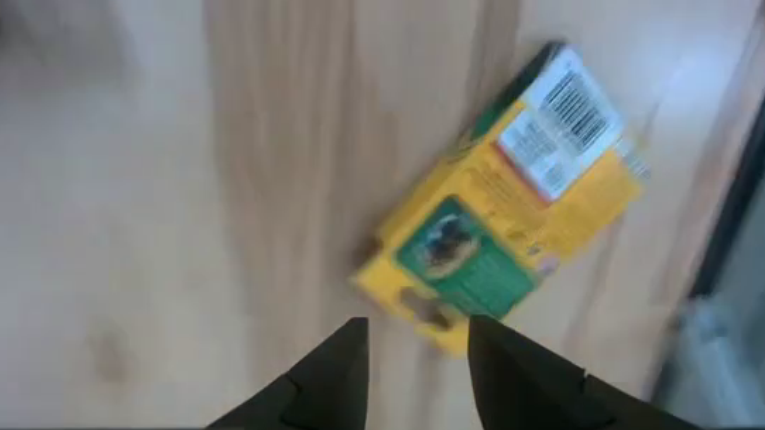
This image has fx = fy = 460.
**Question:** What length does the yellow-green cardboard crayon box have?
**Answer:** 116 mm

